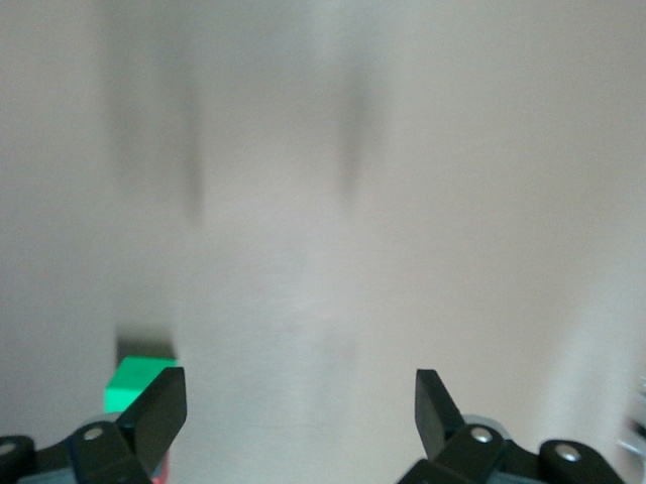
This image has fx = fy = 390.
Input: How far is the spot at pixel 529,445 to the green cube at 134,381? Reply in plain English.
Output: Straight line: 0.305 m.
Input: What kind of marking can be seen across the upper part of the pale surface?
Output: There are blurry, dark vertical streaks that look like soft shadows or reflections.
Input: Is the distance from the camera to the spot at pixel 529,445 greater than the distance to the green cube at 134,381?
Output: Yep.
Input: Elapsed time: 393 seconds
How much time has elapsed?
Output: 393 seconds have elapsed.
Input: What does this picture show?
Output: It shows a robot gripper's two black fingers in front of a pale surface, with a green block partly hidden behind the left one.
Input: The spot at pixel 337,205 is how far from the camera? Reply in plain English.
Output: I'd estimate 0.258 m.
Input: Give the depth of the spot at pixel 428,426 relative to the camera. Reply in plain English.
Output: Depth: 0.131 m.
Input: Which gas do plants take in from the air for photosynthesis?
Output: Carbon dioxide
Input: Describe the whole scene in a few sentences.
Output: Two black gripper fingers with silver screws reach in from the bottom of the view over a plain, pale grey surface. A bright green block sits behind the left finger, with a bit of red or pink showing lower down. Soft shadows and patches of light fall across the surface, and part of a shiny object shows at the right edge.
